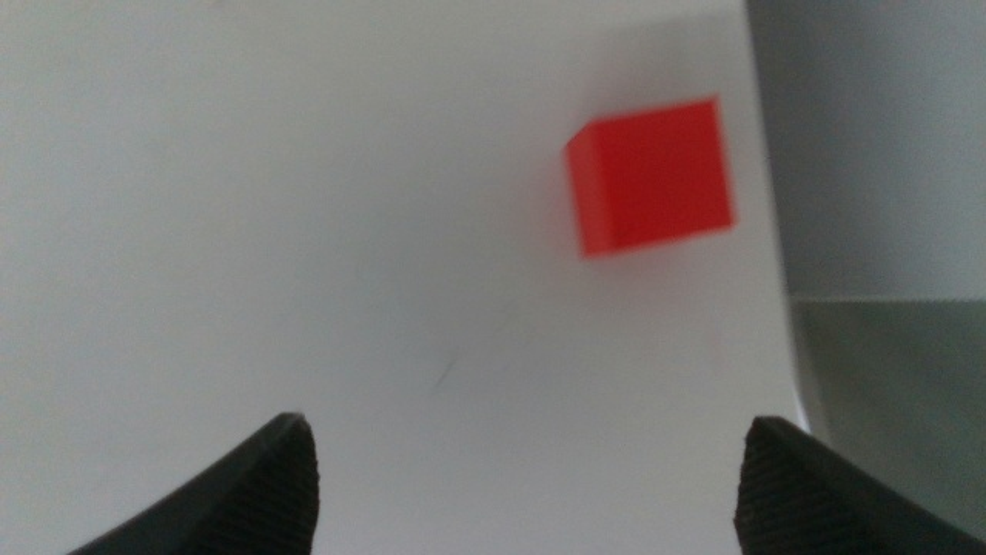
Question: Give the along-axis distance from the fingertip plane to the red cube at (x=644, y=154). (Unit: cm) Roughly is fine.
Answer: Roughly 15 centimetres.

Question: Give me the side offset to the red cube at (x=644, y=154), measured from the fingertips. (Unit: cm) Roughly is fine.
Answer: That's 5 centimetres right.

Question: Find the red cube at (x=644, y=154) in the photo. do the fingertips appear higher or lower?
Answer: In the photo, the fingertips appear lower than the red cube at (x=644, y=154).

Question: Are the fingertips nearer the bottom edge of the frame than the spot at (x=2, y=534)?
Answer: No.

